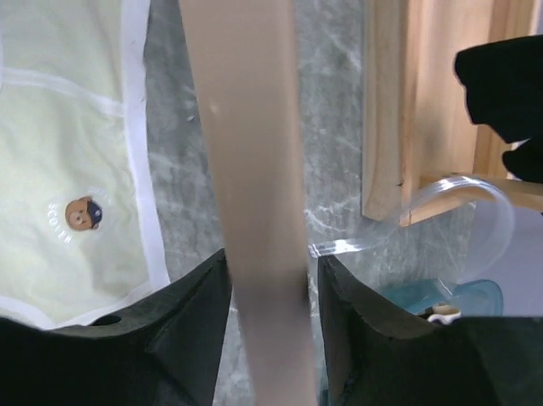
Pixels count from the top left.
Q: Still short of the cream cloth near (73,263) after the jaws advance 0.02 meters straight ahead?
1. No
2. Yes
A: 2
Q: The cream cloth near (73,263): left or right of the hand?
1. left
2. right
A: 1
